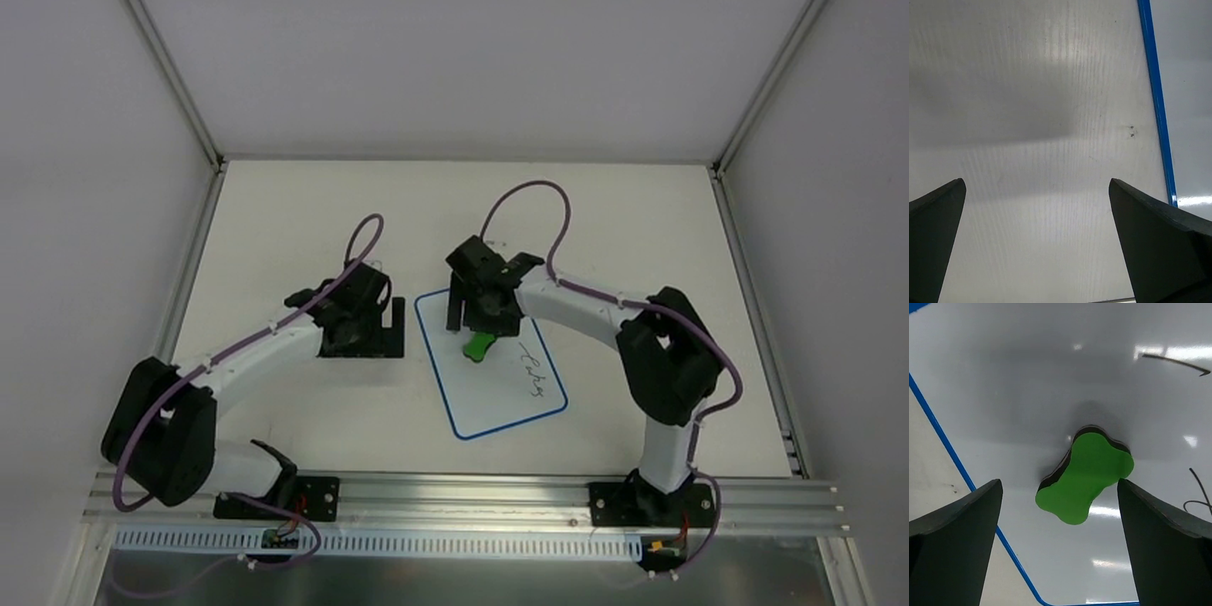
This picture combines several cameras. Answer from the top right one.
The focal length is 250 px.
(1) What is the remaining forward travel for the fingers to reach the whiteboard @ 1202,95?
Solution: 0.067 m
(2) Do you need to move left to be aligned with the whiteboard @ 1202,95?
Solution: No
